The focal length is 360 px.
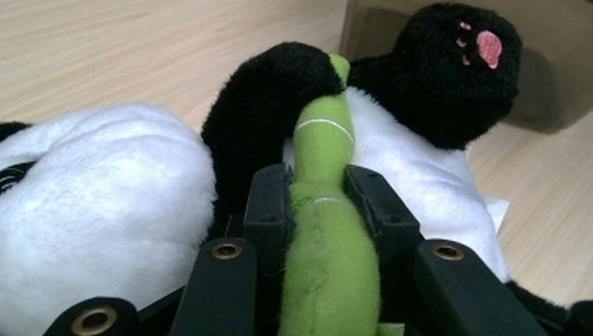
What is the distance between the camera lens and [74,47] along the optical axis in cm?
28.8

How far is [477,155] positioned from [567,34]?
0.302ft

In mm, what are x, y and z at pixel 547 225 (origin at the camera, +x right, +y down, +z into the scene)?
(168, 39, 245)

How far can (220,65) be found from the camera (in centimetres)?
29.7

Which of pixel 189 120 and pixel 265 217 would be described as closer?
pixel 265 217

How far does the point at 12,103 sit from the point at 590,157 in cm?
43.4

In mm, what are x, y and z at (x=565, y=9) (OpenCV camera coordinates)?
(159, -94, 221)

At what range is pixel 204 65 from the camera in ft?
0.967

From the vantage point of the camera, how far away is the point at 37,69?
26.9 centimetres

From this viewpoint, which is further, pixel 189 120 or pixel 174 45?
pixel 174 45

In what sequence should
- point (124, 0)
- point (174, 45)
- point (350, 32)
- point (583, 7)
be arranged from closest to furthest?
point (583, 7) → point (350, 32) → point (174, 45) → point (124, 0)

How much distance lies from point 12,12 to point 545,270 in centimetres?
45.1

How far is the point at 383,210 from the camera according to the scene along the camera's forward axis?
77mm

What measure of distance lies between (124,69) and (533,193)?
12.54 inches

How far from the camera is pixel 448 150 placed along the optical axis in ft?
0.382

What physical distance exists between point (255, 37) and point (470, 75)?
261 mm

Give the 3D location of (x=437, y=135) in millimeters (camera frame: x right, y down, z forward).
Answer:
(42, -10, 110)

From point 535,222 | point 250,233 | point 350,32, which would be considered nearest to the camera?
point 250,233

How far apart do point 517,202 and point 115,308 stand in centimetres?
26.7

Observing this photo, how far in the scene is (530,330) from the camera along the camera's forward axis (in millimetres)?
52

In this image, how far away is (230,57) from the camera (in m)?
0.305

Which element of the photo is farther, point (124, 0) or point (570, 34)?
point (124, 0)

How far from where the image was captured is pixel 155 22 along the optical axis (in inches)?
12.62
